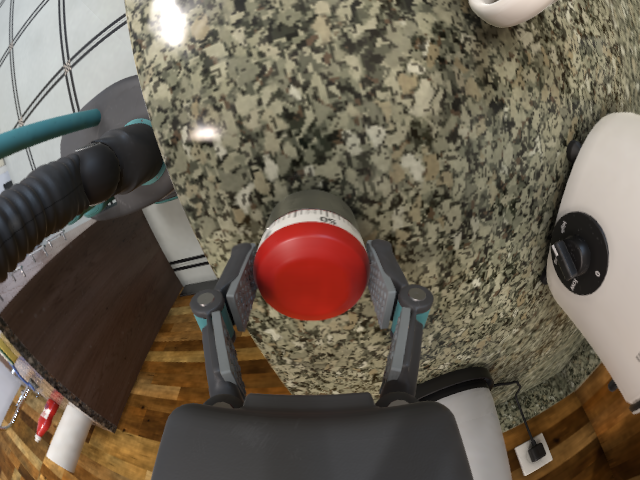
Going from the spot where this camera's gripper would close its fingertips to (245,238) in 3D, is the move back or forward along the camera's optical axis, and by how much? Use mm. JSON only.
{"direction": "forward", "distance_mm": 44}

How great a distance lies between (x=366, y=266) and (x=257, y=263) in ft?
0.176

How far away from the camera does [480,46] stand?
0.112 m

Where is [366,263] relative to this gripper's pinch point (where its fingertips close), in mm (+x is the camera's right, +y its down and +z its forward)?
(27, -5, -10)

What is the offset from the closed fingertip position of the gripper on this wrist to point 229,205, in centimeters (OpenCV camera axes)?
(-5.7, -4.0, 3.1)

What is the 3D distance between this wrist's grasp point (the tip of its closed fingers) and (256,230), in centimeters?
6.2

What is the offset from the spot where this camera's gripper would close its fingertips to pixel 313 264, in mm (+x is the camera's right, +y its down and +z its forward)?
(1, -5, -19)

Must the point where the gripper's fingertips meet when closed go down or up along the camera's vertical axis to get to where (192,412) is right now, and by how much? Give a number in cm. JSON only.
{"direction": "down", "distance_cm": 2.3}

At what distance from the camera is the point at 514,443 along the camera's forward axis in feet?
1.098

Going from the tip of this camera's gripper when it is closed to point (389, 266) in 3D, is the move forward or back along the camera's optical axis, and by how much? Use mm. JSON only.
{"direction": "back", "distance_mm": 20}

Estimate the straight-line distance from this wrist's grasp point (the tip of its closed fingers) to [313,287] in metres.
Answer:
0.014

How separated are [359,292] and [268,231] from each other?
56 millimetres

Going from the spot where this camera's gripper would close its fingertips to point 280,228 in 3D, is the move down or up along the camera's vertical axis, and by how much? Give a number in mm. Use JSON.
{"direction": "up", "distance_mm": 22}

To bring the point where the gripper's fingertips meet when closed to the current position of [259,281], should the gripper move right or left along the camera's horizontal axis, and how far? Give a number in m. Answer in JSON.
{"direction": "left", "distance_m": 0.026}

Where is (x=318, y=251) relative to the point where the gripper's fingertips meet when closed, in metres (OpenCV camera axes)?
(0.004, -0.012, -0.021)

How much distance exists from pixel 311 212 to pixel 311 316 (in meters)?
0.056

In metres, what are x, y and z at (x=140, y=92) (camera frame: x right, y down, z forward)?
(-0.429, -0.353, 0.434)

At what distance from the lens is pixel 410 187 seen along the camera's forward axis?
0.164m

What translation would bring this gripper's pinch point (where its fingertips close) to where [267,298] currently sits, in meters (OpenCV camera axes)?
(-0.023, 0.014, -0.005)

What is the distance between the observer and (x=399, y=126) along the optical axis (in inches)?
5.64
